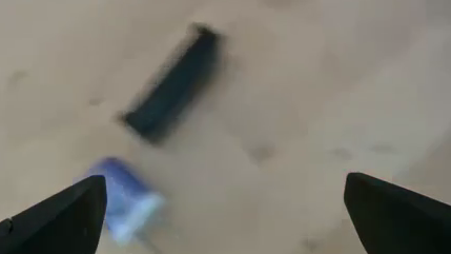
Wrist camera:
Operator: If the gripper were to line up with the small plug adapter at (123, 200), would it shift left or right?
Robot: Left
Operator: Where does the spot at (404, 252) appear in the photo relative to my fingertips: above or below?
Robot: Below
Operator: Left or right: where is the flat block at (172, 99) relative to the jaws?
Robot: Left
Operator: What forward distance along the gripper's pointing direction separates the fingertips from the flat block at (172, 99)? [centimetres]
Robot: Approx. 6.1 centimetres
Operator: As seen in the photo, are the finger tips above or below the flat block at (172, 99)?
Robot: Below
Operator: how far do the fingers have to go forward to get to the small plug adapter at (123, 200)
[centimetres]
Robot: Approx. 3.6 centimetres
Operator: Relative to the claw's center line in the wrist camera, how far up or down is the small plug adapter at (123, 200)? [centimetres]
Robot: Down 2.9 centimetres
